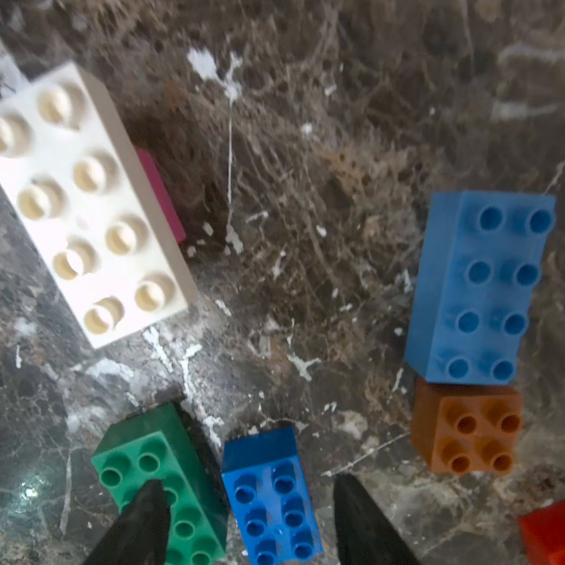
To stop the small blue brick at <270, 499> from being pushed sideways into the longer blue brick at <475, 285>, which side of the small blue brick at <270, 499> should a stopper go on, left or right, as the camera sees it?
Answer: right
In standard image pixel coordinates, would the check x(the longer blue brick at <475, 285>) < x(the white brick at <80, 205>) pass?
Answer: no
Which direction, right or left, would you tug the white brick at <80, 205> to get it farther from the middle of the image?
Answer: left
